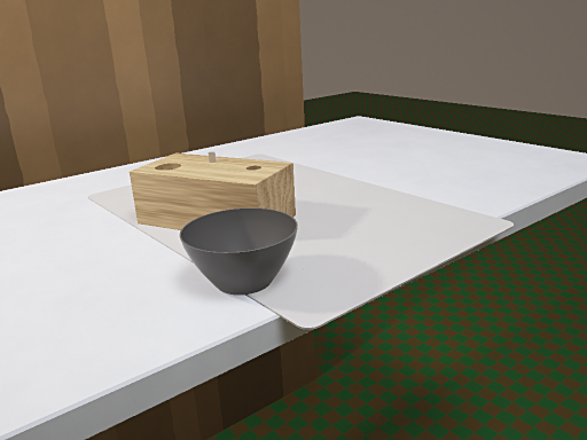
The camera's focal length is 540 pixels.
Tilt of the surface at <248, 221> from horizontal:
69°
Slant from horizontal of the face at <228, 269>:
66°
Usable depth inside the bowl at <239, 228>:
2 in
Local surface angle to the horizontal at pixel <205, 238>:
65°
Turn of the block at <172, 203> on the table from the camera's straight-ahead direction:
63°
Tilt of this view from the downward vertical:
69°
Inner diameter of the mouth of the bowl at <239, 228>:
4 in
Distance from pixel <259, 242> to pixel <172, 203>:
5 in
